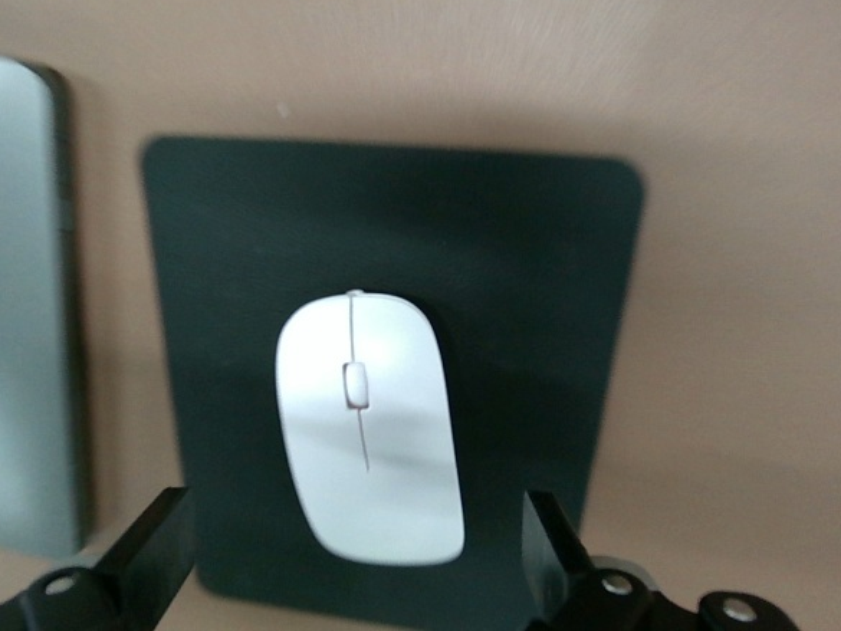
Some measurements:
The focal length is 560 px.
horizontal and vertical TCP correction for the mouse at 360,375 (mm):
left 2, up 31
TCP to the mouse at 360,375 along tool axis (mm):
29
